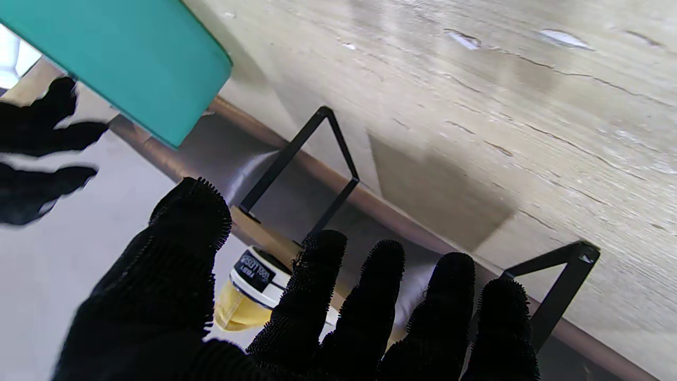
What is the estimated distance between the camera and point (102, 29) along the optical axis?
0.302m

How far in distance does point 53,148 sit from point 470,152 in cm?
34.0

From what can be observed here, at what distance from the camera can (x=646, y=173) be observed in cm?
13.5

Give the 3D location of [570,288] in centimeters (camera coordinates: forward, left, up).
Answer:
(20.1, -16.9, -6.0)

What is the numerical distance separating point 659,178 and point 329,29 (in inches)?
8.13

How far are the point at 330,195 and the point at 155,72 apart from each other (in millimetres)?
312

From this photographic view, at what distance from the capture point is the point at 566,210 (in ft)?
0.640

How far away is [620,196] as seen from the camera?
6.14 inches

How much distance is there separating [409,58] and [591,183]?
12.8 centimetres

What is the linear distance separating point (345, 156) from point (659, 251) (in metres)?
0.319

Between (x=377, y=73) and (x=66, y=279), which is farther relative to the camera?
(x=66, y=279)

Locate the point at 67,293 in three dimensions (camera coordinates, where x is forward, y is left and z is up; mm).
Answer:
(496, 456, -159)

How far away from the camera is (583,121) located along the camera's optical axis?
13.6 cm

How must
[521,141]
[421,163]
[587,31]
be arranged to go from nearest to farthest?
[587,31] < [521,141] < [421,163]

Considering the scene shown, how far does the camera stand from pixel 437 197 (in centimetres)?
33.0

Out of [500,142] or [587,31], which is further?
[500,142]

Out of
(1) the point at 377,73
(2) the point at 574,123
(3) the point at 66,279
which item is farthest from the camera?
(3) the point at 66,279

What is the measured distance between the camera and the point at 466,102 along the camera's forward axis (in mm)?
178

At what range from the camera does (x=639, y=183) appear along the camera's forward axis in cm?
14.2

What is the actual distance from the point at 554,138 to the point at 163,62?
0.396 meters

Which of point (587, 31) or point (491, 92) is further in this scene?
point (491, 92)

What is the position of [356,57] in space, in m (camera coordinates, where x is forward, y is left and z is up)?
(0.215, -0.019, 0.108)

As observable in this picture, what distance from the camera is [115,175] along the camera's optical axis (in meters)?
0.566
